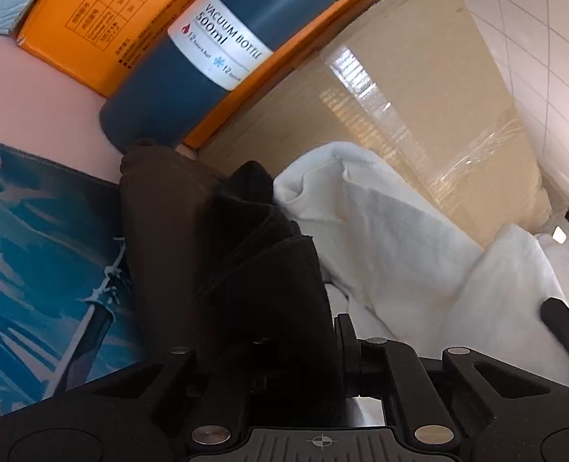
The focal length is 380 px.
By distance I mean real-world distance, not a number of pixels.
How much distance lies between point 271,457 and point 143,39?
11.51 inches

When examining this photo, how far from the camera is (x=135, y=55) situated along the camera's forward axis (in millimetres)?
261

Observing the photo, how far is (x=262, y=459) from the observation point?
0.178 feet

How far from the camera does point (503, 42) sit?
251.3cm

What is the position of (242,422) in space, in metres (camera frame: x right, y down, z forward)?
(-0.009, 0.036, 0.066)

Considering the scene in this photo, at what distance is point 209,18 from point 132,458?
243 mm

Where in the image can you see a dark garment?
[267,268]

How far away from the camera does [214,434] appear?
6.2cm

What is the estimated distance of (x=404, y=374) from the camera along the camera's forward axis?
79 mm

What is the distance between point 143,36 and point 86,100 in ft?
0.23

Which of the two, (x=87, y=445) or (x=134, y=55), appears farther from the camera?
(x=134, y=55)

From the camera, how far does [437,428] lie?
59 millimetres

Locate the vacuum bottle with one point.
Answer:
[241, 29]

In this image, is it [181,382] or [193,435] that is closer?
[193,435]

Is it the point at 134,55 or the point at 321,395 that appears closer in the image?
the point at 321,395

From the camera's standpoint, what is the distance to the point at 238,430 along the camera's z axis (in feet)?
0.20

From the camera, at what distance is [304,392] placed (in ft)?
0.31

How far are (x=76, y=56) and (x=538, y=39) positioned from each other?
118.28 inches

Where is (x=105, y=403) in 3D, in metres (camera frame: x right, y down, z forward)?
(-0.038, 0.035, 0.067)
